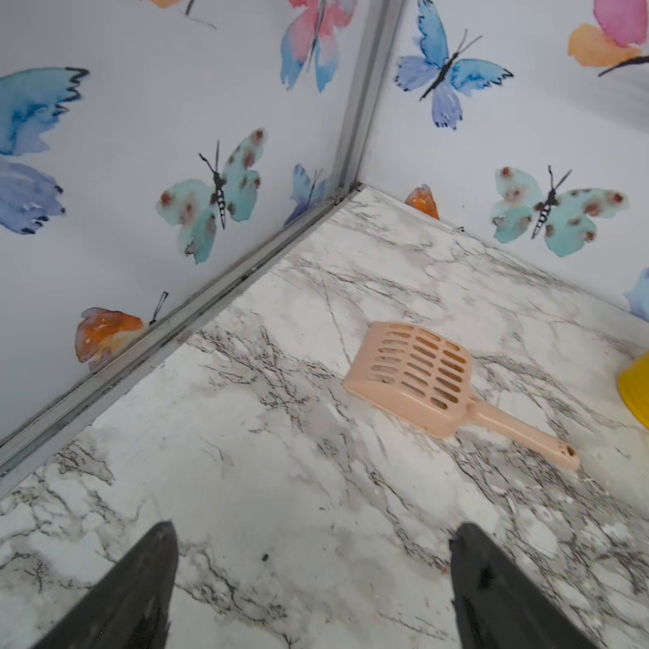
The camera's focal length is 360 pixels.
Input: What's the left-right separation from the fingertips to the tan slotted scoop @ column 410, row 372 (cm)? Format: JSON Positive means right.
Output: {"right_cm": 7.8}
Input: In gripper-forward terms, how far away is the tan slotted scoop from the tips (cm)? Format: JSON
Output: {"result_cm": 18.0}
